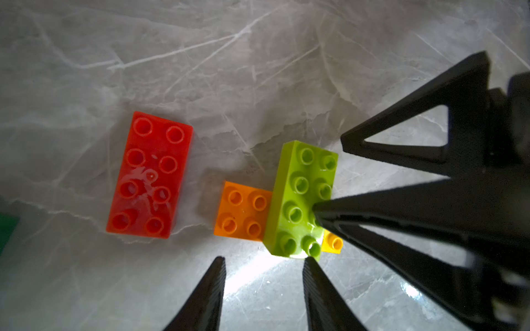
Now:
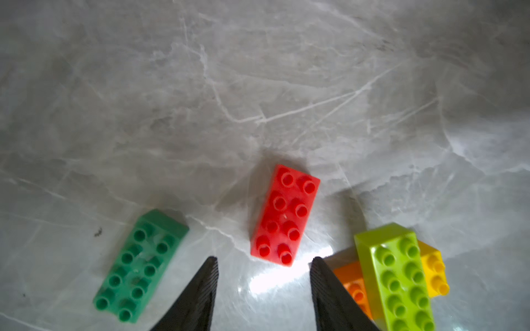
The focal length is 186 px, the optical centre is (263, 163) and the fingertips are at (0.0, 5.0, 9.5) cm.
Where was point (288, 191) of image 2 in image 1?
[145, 140]
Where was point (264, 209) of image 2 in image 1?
[119, 170]
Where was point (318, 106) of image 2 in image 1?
[192, 49]
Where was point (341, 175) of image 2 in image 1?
[230, 127]
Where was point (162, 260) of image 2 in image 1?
out of view
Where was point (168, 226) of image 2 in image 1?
out of view
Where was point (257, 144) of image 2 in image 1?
[115, 96]
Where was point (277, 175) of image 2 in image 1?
[131, 124]
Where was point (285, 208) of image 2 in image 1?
[144, 162]
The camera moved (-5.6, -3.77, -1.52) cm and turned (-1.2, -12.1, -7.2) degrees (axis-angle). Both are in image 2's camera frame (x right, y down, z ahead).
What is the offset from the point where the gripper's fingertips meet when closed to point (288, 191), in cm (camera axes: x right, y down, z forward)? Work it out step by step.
In image 1: (145, 140)
Lens distortion: small
With the camera's turn undone = (145, 140) rotated by (1.2, 12.1, 7.2) degrees = (197, 128)
Shift in x = 197 - 288 = -91 px
Pixels from centre = 197 - 263 = -66 px
Depth = (focal length * move right - pixels from centre * move ahead) / shift = (186 * (-5.6) - (-66) * (-1.52)) / (-91) = (-1041.6 - 100.32) / (-91) = -1141.92 / (-91) = 12.5 cm
Right of the camera ~ 1.6 cm
Down from the camera ~ 1.7 cm
From the fingertips = (right, down, depth) - fingertips = (1.6, 1.7, 12.5) - (0.0, 5.0, 9.5) = (1.6, -3.3, 3.0) cm
Would closing now pinch that exact spot? no
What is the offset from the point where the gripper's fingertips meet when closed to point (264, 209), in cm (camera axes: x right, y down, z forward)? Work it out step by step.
In image 1: (119, 170)
Lens distortion: small
With the camera's turn undone = (119, 170) rotated by (1.2, 12.1, 7.2) degrees = (174, 152)
Shift in x = 174 - 264 = -90 px
Pixels from centre = 174 - 263 = -89 px
Depth = (focal length * move right - pixels from centre * move ahead) / shift = (186 * (-5.6) - (-89) * (-1.52)) / (-90) = (-1041.6 - 135.28) / (-90) = -1176.88 / (-90) = 13.1 cm
Right of the camera ~ 0.0 cm
Down from the camera ~ 3.0 cm
From the fingertips = (right, down, depth) - fingertips = (0.0, 3.0, 13.1) - (0.0, 5.0, 9.5) = (0.0, -2.0, 3.6) cm
Would closing now pinch that exact spot? no
